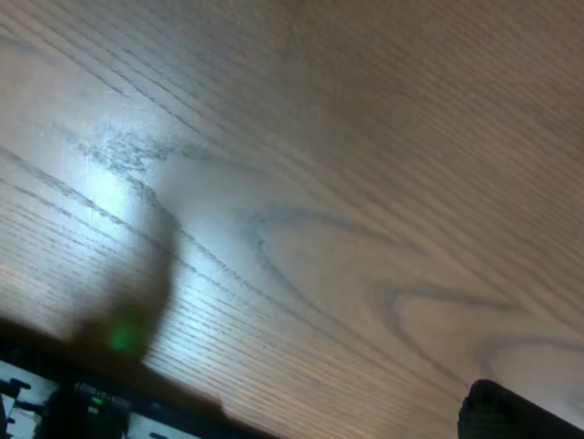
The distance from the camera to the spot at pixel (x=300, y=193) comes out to 12.3 in.
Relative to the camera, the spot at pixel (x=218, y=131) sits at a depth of 11.4 in.
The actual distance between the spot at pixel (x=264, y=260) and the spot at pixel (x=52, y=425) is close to 7.6 in.
